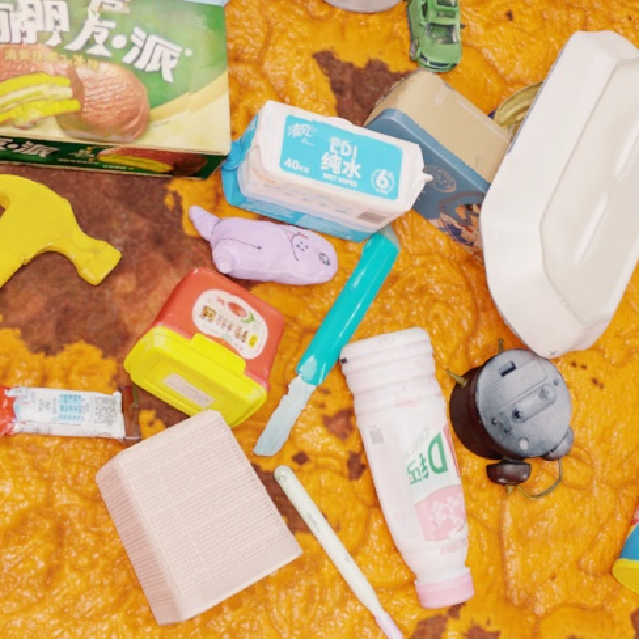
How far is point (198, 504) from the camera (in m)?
0.739
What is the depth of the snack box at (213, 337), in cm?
82.0
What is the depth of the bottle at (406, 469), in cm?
86.5
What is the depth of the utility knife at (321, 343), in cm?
88.8
